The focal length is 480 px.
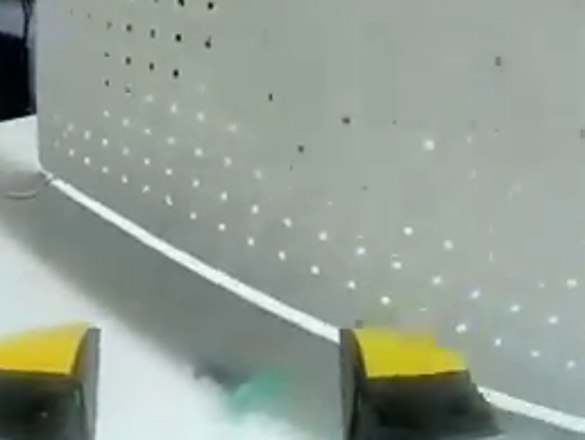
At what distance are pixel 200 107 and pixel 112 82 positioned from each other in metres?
0.094

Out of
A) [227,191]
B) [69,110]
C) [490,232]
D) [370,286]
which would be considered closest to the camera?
[490,232]

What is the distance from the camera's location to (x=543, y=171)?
0.222 meters

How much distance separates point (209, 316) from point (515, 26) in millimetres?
264

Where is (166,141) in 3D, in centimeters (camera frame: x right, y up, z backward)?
(-9.3, 5.7, -34.2)

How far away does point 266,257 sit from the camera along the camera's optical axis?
1.095 ft

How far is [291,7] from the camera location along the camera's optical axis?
0.254 metres

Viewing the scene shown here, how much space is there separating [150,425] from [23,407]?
0.192 m

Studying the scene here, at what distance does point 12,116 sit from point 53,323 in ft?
8.156

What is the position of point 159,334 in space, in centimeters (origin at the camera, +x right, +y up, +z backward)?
(-8.5, -7.9, -30.7)

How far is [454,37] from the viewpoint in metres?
0.218

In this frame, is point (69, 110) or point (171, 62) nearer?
point (171, 62)

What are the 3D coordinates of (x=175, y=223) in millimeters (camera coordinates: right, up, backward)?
(-90, -4, -369)

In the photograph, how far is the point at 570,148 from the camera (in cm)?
21.1

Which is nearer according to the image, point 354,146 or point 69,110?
point 354,146

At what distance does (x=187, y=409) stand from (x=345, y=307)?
0.121 m

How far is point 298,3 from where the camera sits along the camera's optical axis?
0.822 ft

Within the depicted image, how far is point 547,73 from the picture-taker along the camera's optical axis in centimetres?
20.3

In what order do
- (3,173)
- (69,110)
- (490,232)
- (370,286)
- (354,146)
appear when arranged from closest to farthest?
(490,232), (354,146), (370,286), (69,110), (3,173)

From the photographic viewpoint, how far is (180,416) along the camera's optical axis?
0.830 feet

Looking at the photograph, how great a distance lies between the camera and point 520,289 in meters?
0.251

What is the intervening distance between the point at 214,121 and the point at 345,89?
0.099 meters
